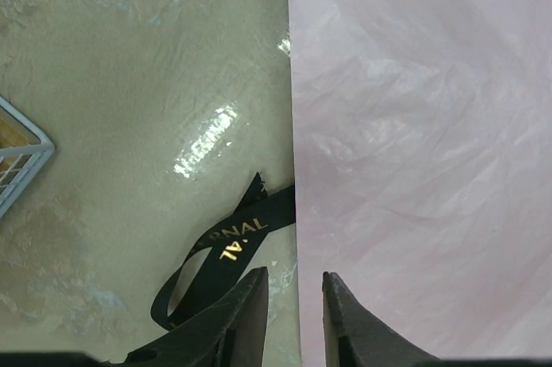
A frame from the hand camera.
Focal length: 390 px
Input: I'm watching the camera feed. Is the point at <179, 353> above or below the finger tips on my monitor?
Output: Below
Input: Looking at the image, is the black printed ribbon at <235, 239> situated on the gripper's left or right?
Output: left
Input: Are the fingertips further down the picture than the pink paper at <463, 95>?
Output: Yes
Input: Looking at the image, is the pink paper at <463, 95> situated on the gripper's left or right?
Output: right
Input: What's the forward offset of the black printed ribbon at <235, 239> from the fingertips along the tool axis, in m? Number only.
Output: 0.071
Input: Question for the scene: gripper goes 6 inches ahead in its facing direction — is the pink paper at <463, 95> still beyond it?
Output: No
